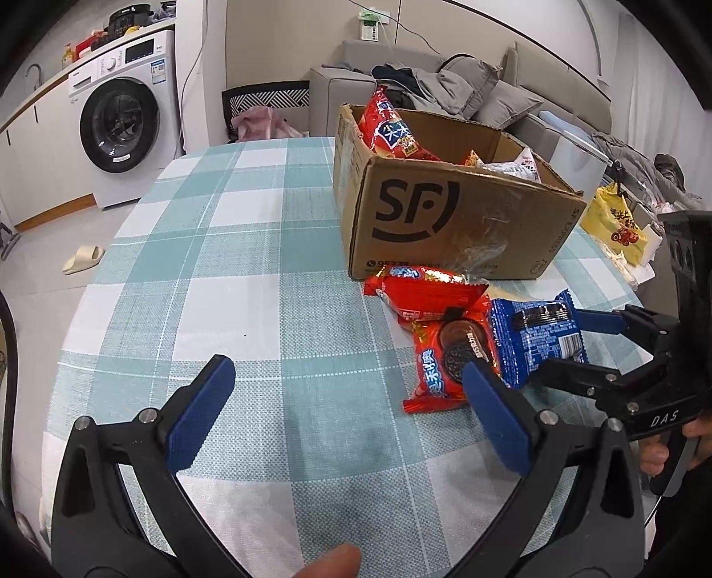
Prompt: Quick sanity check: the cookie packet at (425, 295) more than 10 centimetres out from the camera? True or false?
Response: true

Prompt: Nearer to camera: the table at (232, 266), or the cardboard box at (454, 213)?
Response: cardboard box

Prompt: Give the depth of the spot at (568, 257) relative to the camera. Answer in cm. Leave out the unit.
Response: 34.4

